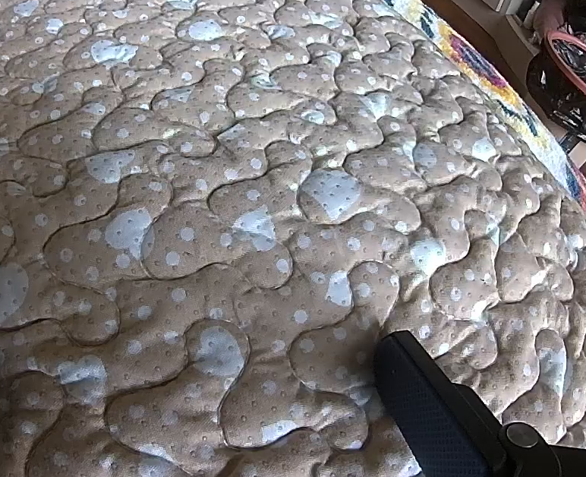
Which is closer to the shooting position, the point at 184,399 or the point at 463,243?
the point at 184,399

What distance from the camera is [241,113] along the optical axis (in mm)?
147

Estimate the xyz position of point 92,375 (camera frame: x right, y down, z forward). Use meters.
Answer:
(-0.043, 0.032, 0.094)

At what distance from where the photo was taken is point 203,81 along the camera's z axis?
0.501 feet

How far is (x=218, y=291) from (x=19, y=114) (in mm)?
91

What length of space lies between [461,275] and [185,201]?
0.082m

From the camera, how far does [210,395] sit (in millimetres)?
99

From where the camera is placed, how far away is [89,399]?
9.2cm

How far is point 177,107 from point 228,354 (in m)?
0.082

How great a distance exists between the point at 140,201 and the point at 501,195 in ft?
0.388

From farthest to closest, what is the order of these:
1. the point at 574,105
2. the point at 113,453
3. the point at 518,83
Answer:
the point at 518,83, the point at 574,105, the point at 113,453

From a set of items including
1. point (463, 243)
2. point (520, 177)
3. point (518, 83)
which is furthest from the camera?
point (518, 83)

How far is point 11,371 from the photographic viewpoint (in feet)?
0.295

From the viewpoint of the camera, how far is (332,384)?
107 millimetres

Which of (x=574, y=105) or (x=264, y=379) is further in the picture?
(x=574, y=105)

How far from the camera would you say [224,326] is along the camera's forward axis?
10.8 cm

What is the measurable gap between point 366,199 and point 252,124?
4.3 cm

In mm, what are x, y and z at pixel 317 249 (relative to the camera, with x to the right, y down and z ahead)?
(7, 3, 123)

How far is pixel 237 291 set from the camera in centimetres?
11.2

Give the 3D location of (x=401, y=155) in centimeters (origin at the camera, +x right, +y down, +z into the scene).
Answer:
(3.7, -2.6, 15.0)

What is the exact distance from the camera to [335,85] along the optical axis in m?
0.165

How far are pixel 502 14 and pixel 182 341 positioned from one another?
1561mm

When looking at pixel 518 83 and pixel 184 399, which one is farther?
pixel 518 83
